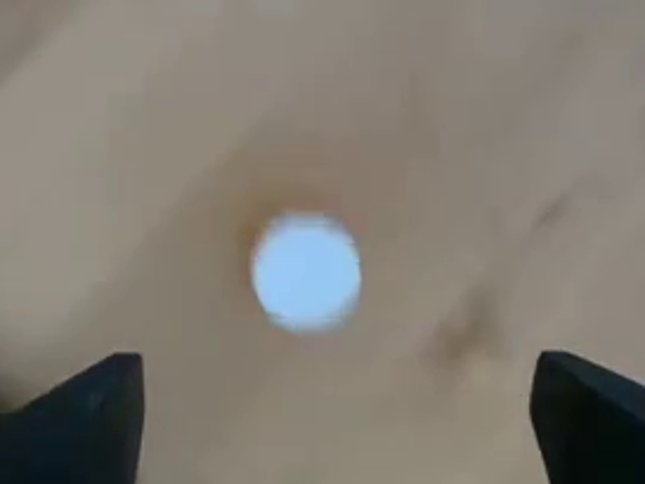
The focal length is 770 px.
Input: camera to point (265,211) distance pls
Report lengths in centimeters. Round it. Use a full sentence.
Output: Point (265,211) sits 38 cm from the camera.
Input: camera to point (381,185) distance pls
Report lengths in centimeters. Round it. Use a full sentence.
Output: Point (381,185) sits 39 cm from the camera.
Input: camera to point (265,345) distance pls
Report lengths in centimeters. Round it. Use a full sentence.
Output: Point (265,345) sits 39 cm from the camera.
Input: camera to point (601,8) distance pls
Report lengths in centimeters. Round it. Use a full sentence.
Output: Point (601,8) sits 40 cm from the camera.
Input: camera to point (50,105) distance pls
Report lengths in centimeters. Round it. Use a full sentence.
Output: Point (50,105) sits 35 cm from the camera.
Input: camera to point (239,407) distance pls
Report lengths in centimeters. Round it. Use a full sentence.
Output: Point (239,407) sits 39 cm from the camera.
